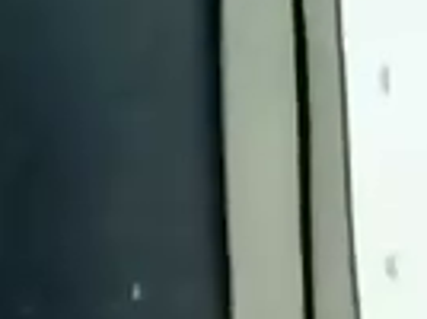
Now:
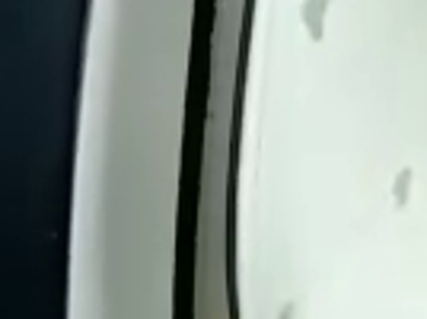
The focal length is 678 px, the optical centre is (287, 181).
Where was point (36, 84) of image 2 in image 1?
[180, 127]
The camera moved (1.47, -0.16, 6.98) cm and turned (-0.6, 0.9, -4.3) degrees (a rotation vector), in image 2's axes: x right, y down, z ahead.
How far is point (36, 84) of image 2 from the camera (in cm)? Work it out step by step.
Match in image 1: (180, 127)
Lens distortion: too large to triangulate
Depth ≈ 11.9 cm
